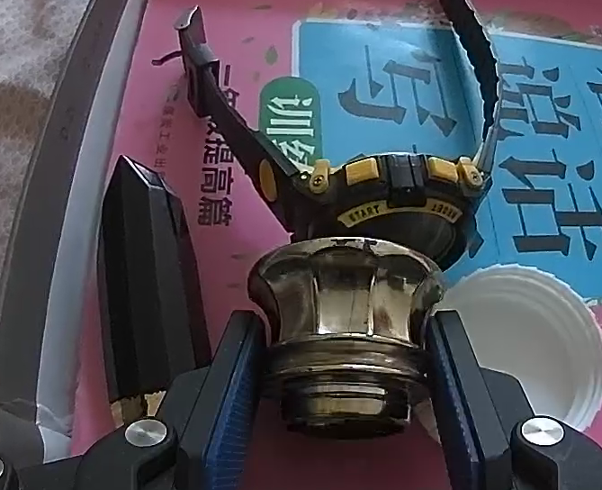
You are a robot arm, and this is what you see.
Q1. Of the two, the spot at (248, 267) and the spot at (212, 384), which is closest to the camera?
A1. The spot at (212, 384)

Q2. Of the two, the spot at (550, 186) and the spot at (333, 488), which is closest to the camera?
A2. The spot at (333, 488)

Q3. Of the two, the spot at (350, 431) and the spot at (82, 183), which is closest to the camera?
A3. The spot at (350, 431)

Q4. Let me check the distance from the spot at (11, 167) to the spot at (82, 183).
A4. ~33 mm

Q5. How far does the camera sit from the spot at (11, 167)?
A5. ~159 mm

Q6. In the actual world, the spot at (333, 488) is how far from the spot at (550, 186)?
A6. ~115 mm

